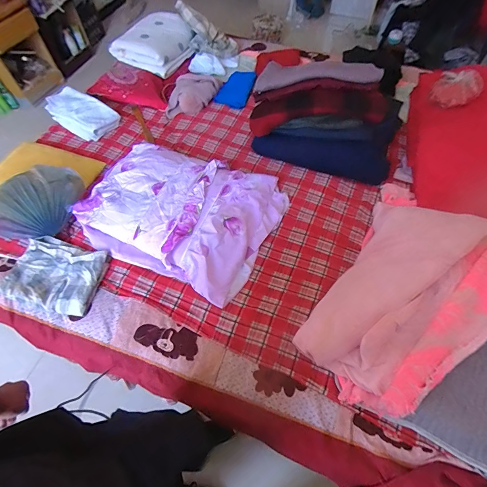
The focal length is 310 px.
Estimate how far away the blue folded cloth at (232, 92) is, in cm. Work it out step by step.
Opposite edges: (247, 71), (230, 107)
Physical span ≈ 21.6 cm
Apparent span = sqrt((247 - 230)^2 + (107 - 71)^2) = 40 px
Distance = focal length * physical span / apparent span = 310 * 21.6 / 40 = 167.4 cm
